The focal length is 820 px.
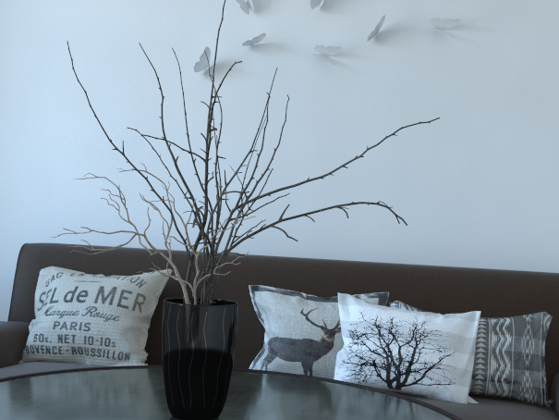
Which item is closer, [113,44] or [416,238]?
[416,238]

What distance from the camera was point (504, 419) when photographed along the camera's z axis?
90.0 inches

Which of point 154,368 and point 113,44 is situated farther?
point 113,44

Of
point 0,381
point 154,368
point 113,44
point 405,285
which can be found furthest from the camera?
point 113,44

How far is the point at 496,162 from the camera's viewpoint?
306cm

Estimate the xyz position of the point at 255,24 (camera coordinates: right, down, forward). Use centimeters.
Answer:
(-10, -74, 325)

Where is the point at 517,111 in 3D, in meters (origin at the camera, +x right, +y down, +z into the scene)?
(0.88, -0.37, 3.05)

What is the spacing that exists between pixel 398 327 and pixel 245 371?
0.50 m

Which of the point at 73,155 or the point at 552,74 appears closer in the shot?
the point at 552,74

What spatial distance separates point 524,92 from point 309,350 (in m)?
1.26

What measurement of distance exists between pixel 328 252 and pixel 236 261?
382 millimetres

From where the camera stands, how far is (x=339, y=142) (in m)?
3.17

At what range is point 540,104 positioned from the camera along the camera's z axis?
3040 mm

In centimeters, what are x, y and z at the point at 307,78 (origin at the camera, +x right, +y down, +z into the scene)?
(11, -52, 320)

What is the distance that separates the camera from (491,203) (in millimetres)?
3065

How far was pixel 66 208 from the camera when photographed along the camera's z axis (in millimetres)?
3377

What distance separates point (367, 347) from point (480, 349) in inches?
14.2

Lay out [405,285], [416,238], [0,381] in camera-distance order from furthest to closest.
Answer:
[416,238] > [405,285] > [0,381]

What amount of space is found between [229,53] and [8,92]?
0.97 m

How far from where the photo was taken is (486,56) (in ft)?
10.1

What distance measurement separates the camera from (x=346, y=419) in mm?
1986

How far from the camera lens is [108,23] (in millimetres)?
3362

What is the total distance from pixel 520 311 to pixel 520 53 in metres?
0.97
